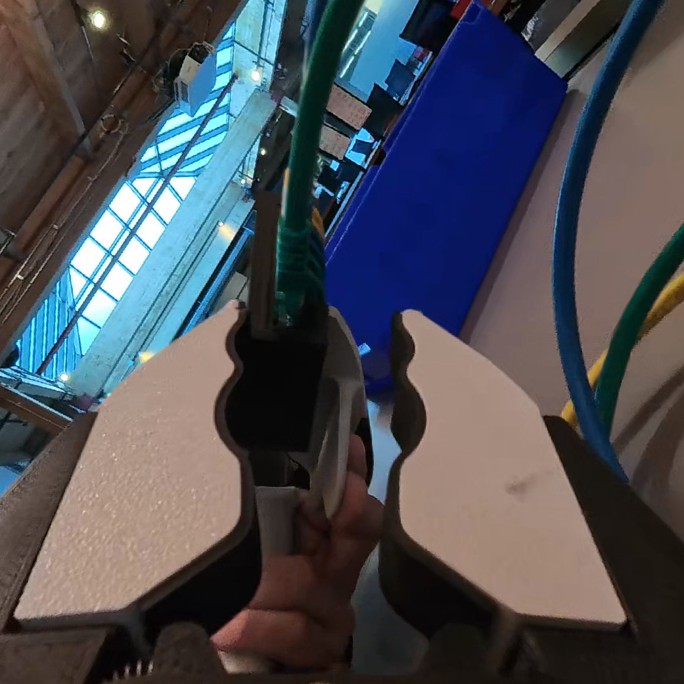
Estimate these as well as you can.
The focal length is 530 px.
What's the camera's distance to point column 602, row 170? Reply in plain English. Measured from the camera, point column 602, row 170 is 0.301 m away.
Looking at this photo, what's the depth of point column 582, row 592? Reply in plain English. Along the camera's viewing axis, point column 582, row 592 is 0.066 m out.
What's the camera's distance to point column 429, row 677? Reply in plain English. The camera's distance to point column 429, row 677 comes out to 0.053 m.
